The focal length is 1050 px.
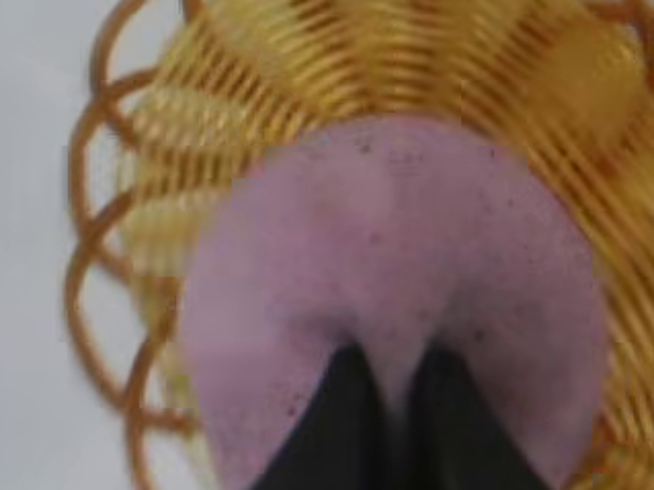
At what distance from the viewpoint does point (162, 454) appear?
0.863ft

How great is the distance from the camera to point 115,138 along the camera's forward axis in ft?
0.822

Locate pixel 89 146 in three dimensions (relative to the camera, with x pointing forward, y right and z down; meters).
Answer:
(0.253, -0.056, -0.024)

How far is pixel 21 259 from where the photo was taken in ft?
0.862

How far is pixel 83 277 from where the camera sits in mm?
259

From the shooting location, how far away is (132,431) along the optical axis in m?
0.263

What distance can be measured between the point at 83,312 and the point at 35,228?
23 millimetres

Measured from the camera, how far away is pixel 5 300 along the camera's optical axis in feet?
0.872

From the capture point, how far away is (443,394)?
0.354 feet

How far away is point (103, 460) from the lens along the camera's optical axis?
26.6 cm

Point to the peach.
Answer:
[386,271]

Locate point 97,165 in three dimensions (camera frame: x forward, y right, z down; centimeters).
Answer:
(25.3, -5.4, -1.9)
